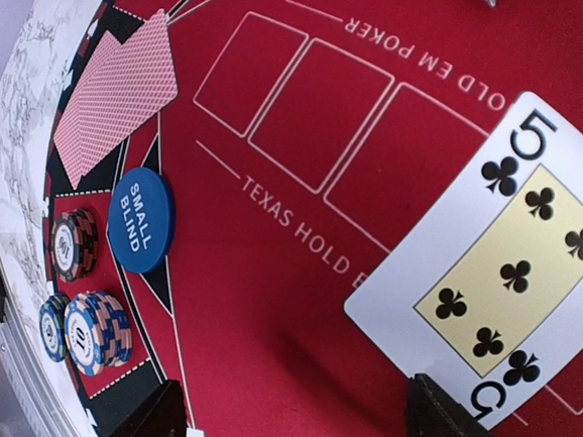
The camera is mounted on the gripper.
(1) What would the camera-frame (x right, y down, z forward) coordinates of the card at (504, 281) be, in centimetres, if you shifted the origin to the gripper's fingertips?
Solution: (5.8, -3.5, -1.0)
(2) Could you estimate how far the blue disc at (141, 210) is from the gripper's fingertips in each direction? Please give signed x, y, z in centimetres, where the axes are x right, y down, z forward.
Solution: (-6.9, -5.7, 5.4)
